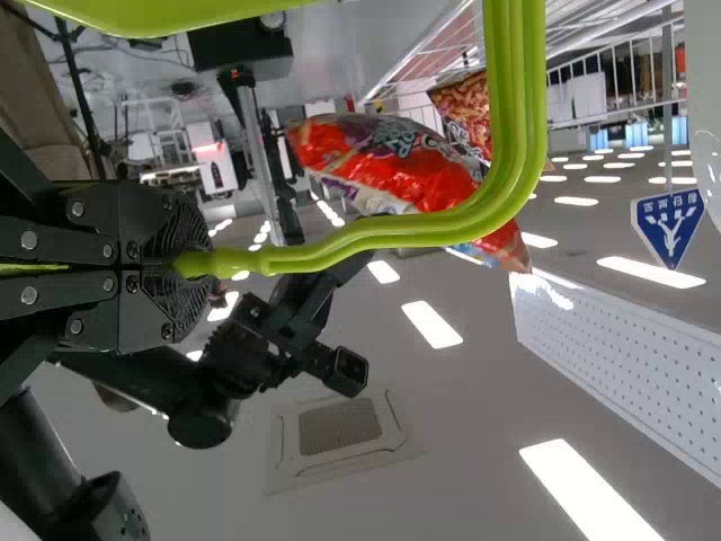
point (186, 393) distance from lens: 19in
